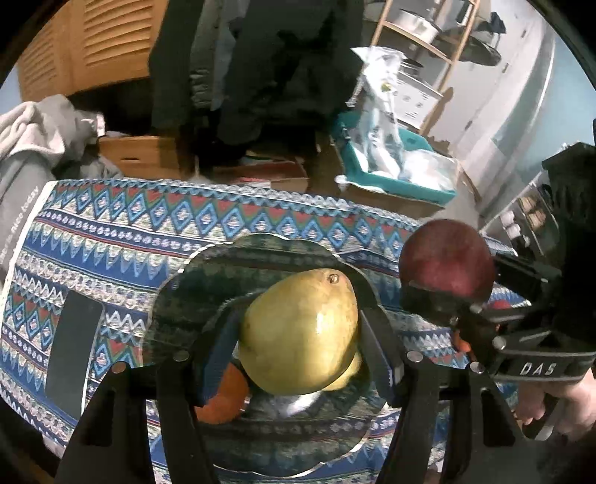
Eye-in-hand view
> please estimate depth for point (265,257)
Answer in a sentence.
Relative to the camera, point (265,257) sits at a depth of 28.3 centimetres.
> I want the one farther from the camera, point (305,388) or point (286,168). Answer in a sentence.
Between point (286,168) and point (305,388), the one that lies farther from the camera is point (286,168).
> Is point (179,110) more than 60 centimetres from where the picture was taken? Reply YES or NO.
NO
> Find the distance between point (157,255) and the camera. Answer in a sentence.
Measured from the camera, point (157,255) is 25.3 centimetres away.
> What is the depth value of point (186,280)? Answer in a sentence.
The distance between the lens and point (186,280) is 24.9 centimetres.
